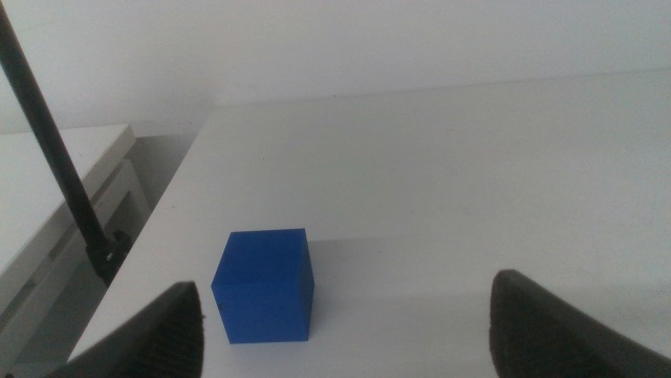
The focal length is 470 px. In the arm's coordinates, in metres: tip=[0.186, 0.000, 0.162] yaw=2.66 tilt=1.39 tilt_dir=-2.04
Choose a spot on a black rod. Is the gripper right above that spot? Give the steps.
Black rod: at (15, 63)
Where the gripper would land: below the image
Gap right in the image ≈ -0.248 m
Gap up in the image ≈ 0.274 m
Image right, in the arm's axes = (cos(yaw), sin(yaw)) = (cos(2.66), sin(2.66)) = (-0.886, 0.463)
Image up, in the arm's axes = (-sin(yaw), cos(yaw)) = (-0.463, -0.886)
Move = gap right × image right + gap up × image up = -0.248 × (-0.886, 0.463) + 0.274 × (-0.463, -0.886) = (0.093, -0.358) m
Goal = tip + move = (0.186, 0.000) + (0.093, -0.358) = (0.279, -0.358) m
Distance to move = √(0.093² + (-0.358)²) = 0.370 m
Lined up (within 0.02 m)? 0.370 ≥ 0.02, so no
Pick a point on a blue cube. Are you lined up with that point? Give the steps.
Blue cube: at (264, 281)
Where the gripper would land: below the image
Gap right in the image ≈ -0.047 m
Gap up in the image ≈ 0.104 m
Image right, in the arm's axes = (cos(yaw), sin(yaw)) = (cos(2.66), sin(2.66)) = (-0.886, 0.463)
Image up, in the arm's axes = (-sin(yaw), cos(yaw)) = (-0.463, -0.886)
Move = gap right × image right + gap up × image up = -0.047 × (-0.886, 0.463) + 0.104 × (-0.463, -0.886) = (-0.007, -0.114) m
Goal = tip + move = (0.186, 0.000) + (-0.007, -0.114) = (0.179, -0.114) m
Distance to move = √((-0.007)² + (-0.114)²) = 0.114 m
Lined up (within 0.02 m)? 0.114 ≥ 0.02, so no
